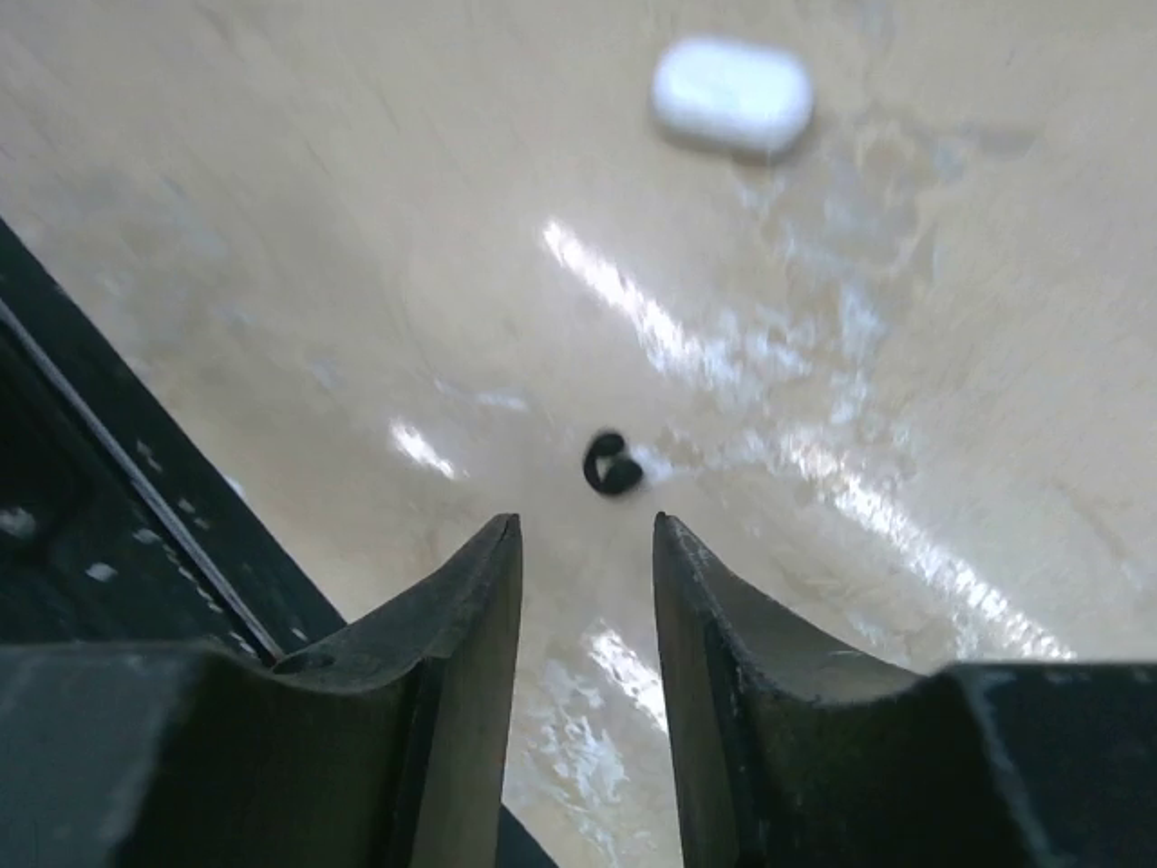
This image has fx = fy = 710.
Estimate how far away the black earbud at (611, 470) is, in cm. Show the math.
Real span ≈ 2.5 cm
Endpoints: (593, 440), (625, 493)
Span in the image = √((625 − 593)² + (493 − 440)²) = 62 px
Depth = focal length × real span / span in the image = 710 × 2.5 / 62 = 28.6 cm
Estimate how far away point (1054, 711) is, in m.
0.03
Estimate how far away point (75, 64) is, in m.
0.40
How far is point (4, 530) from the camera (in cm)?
34.9
